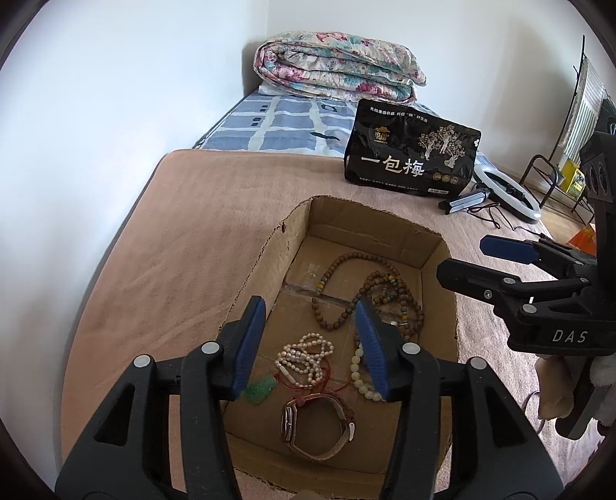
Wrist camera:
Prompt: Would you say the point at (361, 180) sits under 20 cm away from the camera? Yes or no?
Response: no

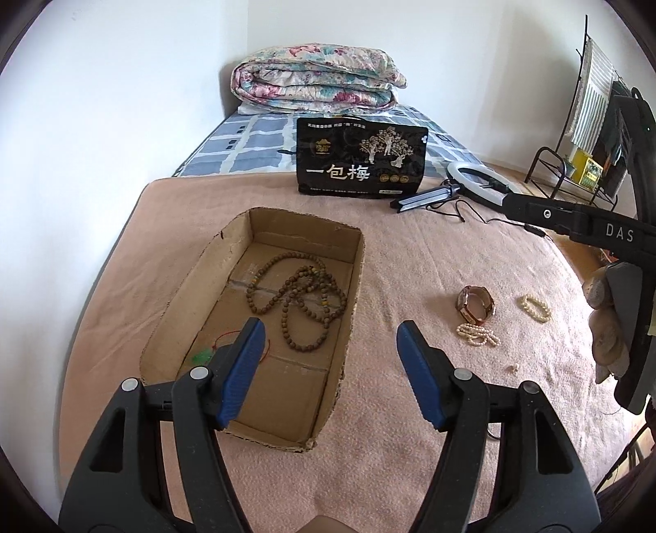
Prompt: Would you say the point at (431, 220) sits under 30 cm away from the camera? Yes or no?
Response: no

